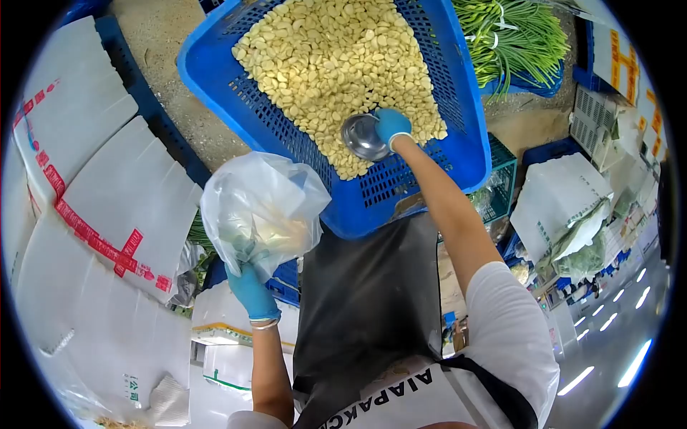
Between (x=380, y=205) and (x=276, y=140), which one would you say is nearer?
(x=276, y=140)

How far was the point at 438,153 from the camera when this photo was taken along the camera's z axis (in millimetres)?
567

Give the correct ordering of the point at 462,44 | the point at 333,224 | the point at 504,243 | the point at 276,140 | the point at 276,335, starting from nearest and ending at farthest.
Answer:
the point at 462,44 < the point at 276,335 < the point at 276,140 < the point at 333,224 < the point at 504,243

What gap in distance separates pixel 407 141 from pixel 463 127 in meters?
0.16

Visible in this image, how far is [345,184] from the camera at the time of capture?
0.68m

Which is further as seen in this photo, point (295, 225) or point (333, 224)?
point (333, 224)

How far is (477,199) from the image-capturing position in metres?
0.85

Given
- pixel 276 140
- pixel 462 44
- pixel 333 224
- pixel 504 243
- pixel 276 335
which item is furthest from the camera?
pixel 504 243

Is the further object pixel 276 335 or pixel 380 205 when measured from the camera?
pixel 380 205

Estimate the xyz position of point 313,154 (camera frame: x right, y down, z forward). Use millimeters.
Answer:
(-69, -153, 572)

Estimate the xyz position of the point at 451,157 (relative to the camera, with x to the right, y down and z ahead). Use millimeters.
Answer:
(306, -149, 534)

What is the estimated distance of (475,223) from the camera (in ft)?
1.02

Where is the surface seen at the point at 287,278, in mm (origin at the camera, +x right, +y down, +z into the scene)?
(-307, 392, 1239)

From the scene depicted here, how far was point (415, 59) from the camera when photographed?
16.05 inches

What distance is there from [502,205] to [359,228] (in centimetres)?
93.1

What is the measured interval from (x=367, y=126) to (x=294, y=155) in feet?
0.87

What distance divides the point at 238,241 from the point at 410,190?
42.8 cm

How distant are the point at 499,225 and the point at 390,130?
4.829ft

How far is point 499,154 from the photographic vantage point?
2.452 feet

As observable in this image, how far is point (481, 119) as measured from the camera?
1.084 feet

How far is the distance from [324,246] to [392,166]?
0.31 meters

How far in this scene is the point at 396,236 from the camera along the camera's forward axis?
1.647 feet

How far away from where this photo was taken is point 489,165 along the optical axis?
41.0cm
